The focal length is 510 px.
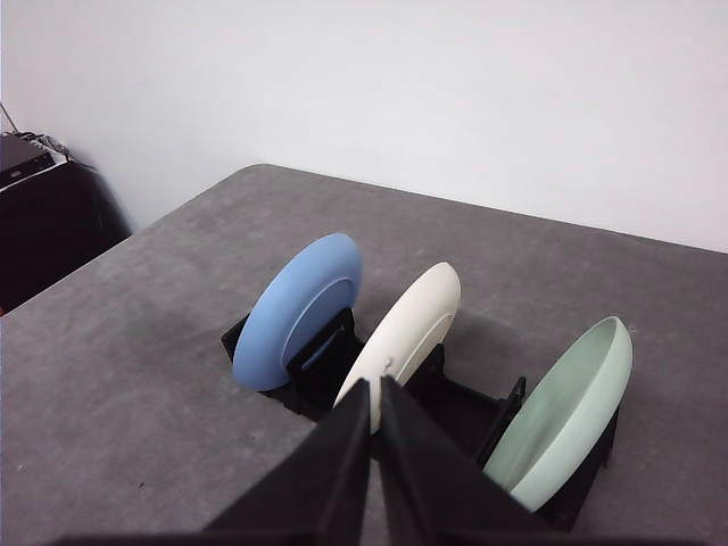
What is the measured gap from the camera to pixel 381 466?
117 millimetres

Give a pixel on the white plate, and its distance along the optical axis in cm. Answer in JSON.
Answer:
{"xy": [408, 325], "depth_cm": 42.2}

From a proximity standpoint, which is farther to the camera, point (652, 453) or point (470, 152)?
point (470, 152)

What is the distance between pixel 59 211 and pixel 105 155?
0.242 meters

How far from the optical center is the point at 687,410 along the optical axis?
0.515m

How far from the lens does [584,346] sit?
1.542 ft

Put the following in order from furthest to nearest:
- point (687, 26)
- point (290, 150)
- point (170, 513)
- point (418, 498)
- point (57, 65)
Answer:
point (57, 65)
point (290, 150)
point (687, 26)
point (170, 513)
point (418, 498)

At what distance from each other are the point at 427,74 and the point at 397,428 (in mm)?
773

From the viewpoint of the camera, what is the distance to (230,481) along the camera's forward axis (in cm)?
52.8

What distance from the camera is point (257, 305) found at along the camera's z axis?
0.472 m

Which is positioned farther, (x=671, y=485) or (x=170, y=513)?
(x=170, y=513)

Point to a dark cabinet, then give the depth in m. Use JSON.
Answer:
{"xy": [46, 222], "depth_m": 1.619}

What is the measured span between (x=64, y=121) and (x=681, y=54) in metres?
1.691

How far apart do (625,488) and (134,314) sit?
0.682m

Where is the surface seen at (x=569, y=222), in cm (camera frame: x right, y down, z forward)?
(30.1, -7.6, 79.5)

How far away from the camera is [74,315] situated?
2.639 ft

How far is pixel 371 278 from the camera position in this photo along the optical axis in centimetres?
76.2

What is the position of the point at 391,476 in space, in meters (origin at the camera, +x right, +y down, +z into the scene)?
(0.003, 0.038, 0.097)

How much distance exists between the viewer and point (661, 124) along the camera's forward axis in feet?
2.102
